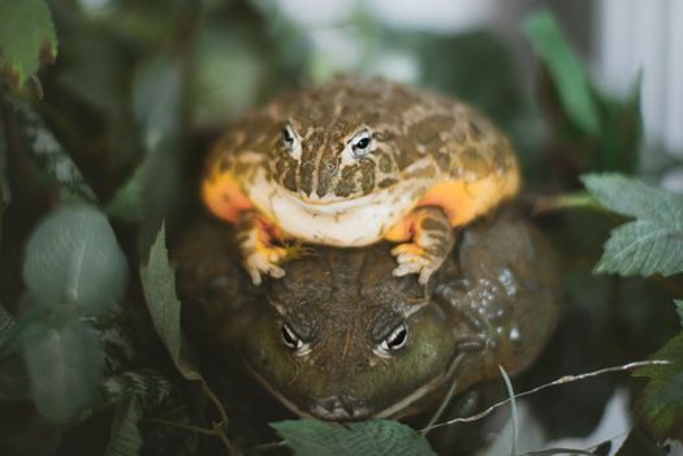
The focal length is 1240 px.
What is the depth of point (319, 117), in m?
0.52
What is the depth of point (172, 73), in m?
0.69
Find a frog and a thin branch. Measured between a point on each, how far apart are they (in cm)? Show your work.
Frog: pixel (375, 319), depth ≈ 51.6 cm
Thin branch: pixel (545, 386), depth ≈ 51.3 cm
Gap across the image ≈ 7.6 cm
Depth gap = 51.6 - 51.3 = 0.3 cm
Straight-line distance = √(gap across the image² + depth gap²) = √(7.6² + 0.3²) = 7.6 cm
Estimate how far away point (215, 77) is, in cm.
76.0
